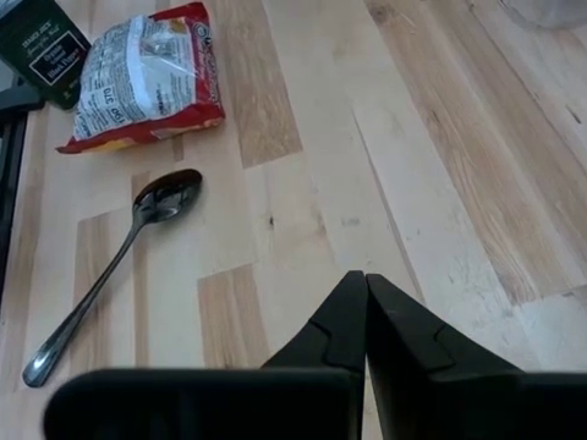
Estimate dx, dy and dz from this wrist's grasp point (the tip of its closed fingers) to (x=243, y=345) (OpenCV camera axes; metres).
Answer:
(-0.049, 0.054, 0.128)

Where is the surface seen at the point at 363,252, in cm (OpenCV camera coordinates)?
(4.4, 2.0, 24.3)

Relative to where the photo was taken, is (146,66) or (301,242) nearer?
(301,242)

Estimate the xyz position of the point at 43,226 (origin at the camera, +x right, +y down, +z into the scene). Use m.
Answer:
(-0.187, 0.005, 0.314)

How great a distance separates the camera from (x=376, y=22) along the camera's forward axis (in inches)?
13.03

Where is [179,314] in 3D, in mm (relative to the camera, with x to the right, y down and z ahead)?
(-71, 59, 254)

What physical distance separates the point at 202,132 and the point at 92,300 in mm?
144

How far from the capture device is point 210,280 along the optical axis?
260 mm

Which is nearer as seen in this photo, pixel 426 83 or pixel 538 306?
pixel 538 306

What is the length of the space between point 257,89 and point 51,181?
180mm

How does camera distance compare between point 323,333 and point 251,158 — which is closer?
point 323,333

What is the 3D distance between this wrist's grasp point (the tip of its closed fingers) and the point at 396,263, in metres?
0.13

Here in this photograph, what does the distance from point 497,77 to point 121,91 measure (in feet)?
0.89

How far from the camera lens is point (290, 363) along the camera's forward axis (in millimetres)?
59

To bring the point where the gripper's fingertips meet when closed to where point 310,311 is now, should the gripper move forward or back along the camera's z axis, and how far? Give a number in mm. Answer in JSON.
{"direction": "forward", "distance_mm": 127}

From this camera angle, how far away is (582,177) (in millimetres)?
229

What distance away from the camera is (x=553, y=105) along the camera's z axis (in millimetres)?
256

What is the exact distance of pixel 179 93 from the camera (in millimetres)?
299

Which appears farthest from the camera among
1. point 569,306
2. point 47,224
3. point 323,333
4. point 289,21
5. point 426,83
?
point 289,21

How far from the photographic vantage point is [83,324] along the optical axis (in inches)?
10.53

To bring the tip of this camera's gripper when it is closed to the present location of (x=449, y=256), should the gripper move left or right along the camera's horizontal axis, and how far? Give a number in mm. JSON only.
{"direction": "right", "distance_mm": 73}

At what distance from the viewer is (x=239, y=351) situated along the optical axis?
234 millimetres

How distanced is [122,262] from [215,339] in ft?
0.30

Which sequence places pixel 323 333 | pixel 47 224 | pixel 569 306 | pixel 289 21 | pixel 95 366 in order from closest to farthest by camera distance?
pixel 323 333, pixel 569 306, pixel 95 366, pixel 47 224, pixel 289 21

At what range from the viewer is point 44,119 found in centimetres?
37.1

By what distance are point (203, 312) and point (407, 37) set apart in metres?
0.26

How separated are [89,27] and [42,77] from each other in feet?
0.38
